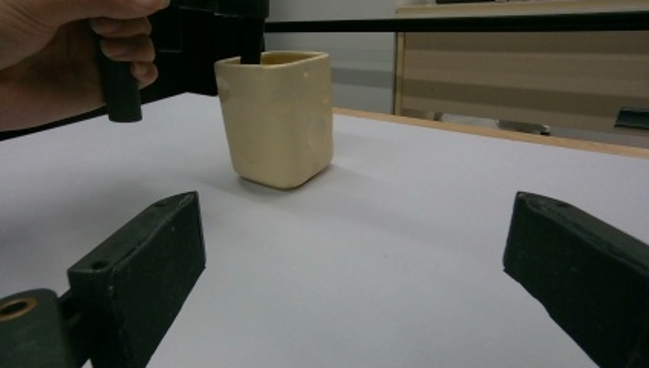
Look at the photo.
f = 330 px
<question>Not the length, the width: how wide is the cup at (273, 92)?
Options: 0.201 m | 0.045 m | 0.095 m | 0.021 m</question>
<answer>0.095 m</answer>
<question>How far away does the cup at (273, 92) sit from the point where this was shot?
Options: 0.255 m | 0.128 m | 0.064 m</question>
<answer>0.255 m</answer>
